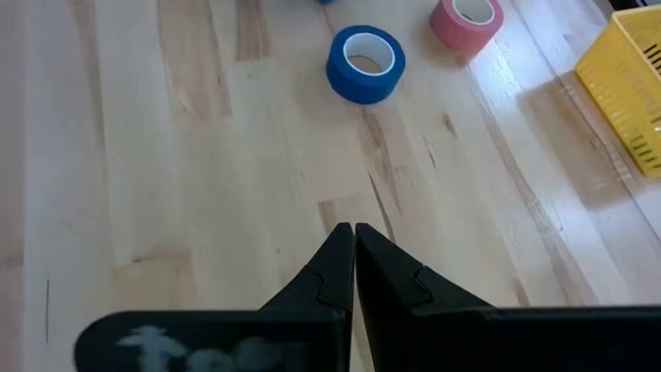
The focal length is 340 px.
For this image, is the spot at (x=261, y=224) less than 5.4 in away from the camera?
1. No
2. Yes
1. No
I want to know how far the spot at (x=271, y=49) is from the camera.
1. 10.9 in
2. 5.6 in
1. 10.9 in
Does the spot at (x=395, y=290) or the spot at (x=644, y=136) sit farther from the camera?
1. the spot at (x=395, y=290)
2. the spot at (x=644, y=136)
2. the spot at (x=644, y=136)
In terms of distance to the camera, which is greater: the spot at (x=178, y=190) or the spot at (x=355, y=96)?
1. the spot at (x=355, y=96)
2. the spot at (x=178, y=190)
1. the spot at (x=355, y=96)
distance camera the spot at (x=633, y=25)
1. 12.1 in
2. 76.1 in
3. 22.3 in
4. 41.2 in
1. 12.1 in
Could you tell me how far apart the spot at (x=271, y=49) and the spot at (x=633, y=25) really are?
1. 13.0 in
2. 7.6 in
1. 13.0 in
